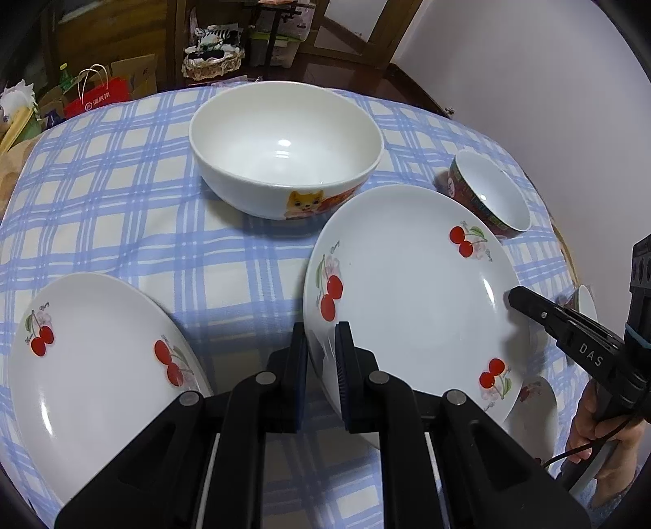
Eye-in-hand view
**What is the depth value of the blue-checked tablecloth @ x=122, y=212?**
15 centimeters

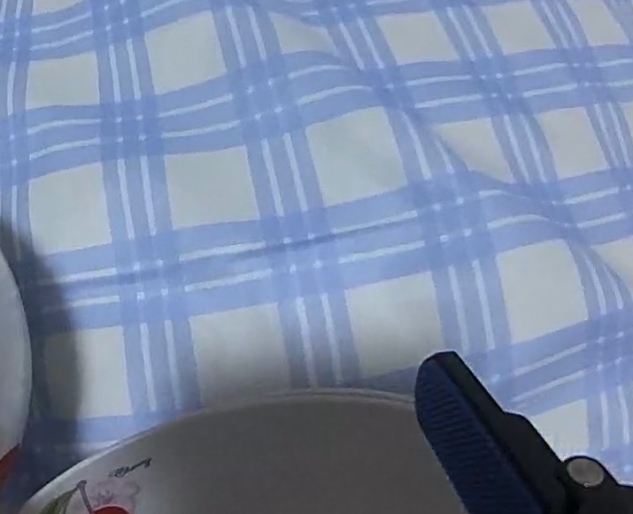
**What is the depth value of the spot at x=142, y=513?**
13 centimeters

